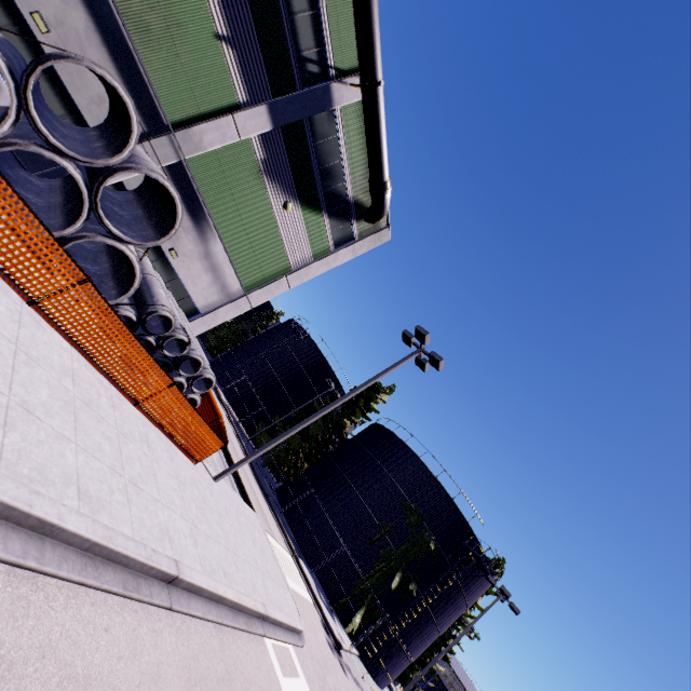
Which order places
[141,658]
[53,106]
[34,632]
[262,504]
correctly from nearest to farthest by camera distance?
[34,632]
[141,658]
[53,106]
[262,504]

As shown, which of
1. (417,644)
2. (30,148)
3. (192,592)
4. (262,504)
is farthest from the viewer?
(417,644)

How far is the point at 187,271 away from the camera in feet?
55.4

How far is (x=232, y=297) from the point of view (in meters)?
19.0

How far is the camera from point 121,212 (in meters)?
10.9

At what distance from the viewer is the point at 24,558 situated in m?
3.71

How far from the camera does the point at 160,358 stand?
1211 centimetres

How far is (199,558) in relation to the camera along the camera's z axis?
294 inches

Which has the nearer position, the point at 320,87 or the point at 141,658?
the point at 141,658

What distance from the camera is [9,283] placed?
6125 millimetres

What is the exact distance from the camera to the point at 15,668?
122 inches

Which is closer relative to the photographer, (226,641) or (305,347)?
(226,641)

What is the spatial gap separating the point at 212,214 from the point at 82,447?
520 inches

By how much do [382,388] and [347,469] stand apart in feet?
36.1

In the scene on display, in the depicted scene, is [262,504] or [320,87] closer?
[320,87]

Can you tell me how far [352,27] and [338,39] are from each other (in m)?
0.82

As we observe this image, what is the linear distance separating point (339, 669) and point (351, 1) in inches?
1184

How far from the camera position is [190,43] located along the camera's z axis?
12492 millimetres

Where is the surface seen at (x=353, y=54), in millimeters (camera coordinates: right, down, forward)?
(365, -13133, 15594)

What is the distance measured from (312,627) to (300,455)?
19.1 meters

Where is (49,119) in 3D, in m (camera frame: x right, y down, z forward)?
(-7.71, -5.89, 8.99)

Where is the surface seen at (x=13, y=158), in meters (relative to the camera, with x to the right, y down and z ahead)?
(-10.90, -6.15, 11.34)

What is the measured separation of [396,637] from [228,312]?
2653 centimetres
